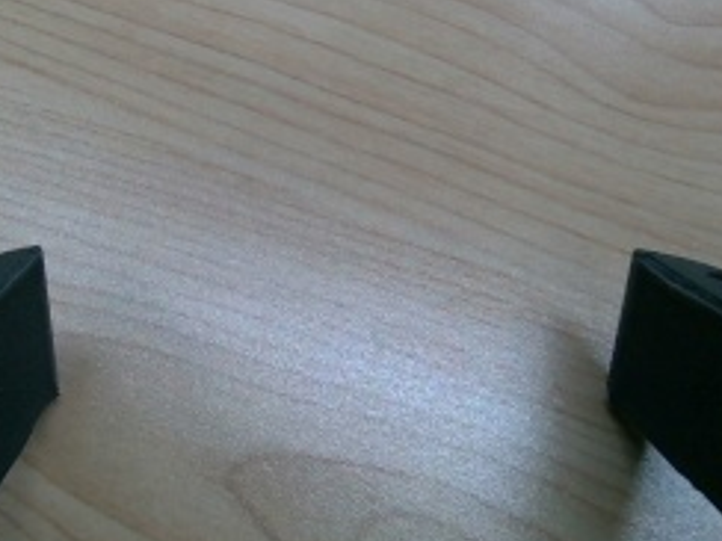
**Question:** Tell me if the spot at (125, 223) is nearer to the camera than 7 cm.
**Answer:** no

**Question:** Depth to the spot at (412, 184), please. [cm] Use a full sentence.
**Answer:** The z-distance from the camera to the spot at (412, 184) is 12 cm.

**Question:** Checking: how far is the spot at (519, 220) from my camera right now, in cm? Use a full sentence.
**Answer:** The spot at (519, 220) is at a depth of 12 cm.

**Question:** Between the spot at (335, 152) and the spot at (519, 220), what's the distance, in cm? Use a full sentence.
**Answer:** The spot at (519, 220) lies at a distance from the spot at (335, 152) of about 4 cm.

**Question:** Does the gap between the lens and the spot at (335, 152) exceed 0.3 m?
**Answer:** no

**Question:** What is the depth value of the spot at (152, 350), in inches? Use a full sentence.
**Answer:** The spot at (152, 350) has a depth from the camera of 4 in.

